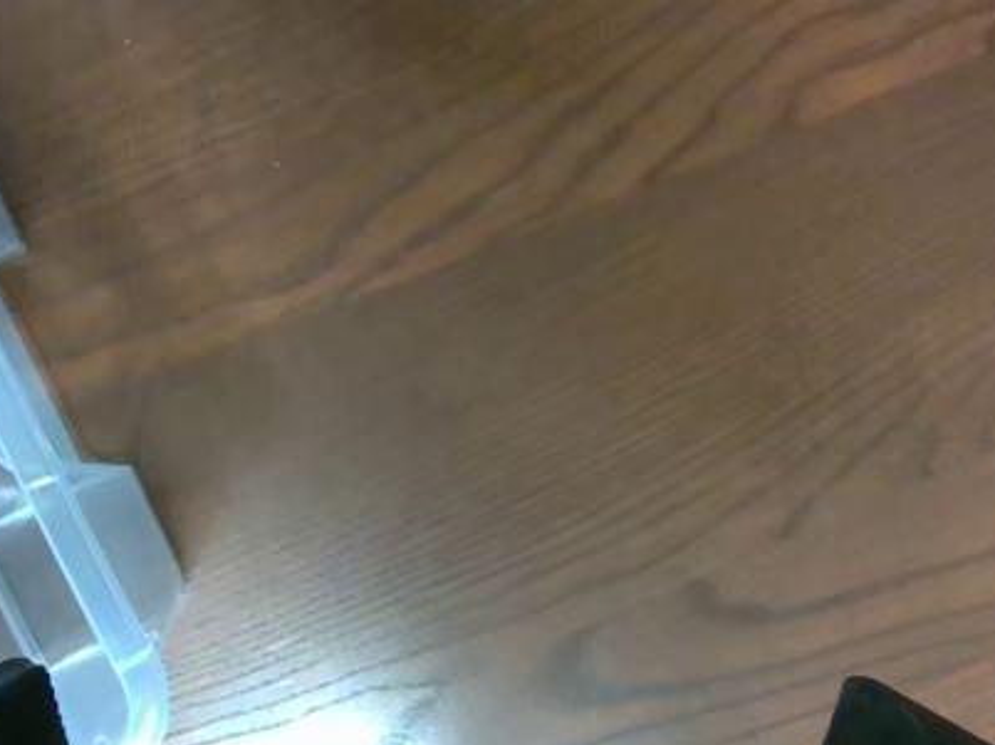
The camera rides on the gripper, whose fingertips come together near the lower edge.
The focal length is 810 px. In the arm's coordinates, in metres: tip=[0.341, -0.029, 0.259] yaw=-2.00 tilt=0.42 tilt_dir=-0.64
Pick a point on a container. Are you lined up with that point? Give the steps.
Container: pixel (23, 558)
Going straight down, the gripper lands at: (378, 512)
Gap right in the picture ≈ -0.153 m
Gap up in the picture ≈ -0.019 m
Picture right, in the arm's axes = (cos(yaw), sin(yaw)) = (cos(-2.00), sin(-2.00)) = (-0.416, -0.909)
Picture up, in the arm's axes = (-sin(yaw), cos(yaw)) = (0.909, -0.416)
Move = gap right × picture right + gap up × picture up = -0.153 × (-0.416, -0.909) + (-0.019) × (0.909, -0.416) = (0.046, 0.147) m
New position = tip + move = (0.341, -0.029) + (0.046, 0.147) = (0.387, 0.118) m
Distance to move = √(0.046² + 0.147²) = 0.154 m
Lined up (within 0.02 m)? 0.154 ≥ 0.02, so no
